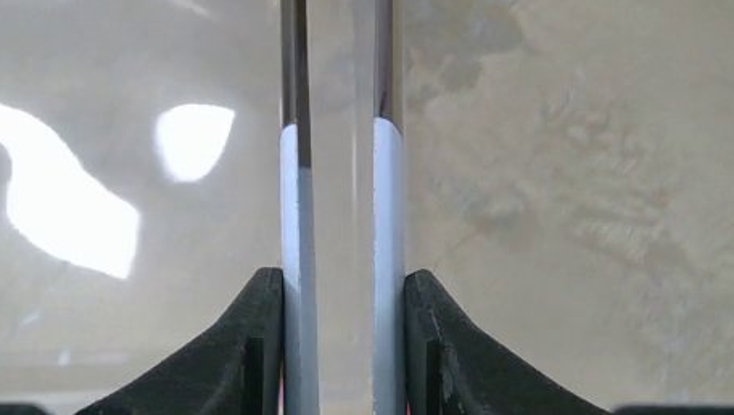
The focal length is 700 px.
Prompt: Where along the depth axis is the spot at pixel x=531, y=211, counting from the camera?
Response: 31.9 cm.

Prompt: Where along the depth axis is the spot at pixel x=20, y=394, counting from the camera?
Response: 28.2 cm.

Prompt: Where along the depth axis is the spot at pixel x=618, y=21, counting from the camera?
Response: 32.7 cm.

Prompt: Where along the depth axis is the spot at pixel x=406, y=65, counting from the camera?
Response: 31.3 cm.

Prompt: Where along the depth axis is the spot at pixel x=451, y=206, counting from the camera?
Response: 31.4 cm.

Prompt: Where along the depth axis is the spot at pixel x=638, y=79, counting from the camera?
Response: 32.8 cm.

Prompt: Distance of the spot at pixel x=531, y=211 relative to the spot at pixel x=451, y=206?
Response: 3.8 cm.

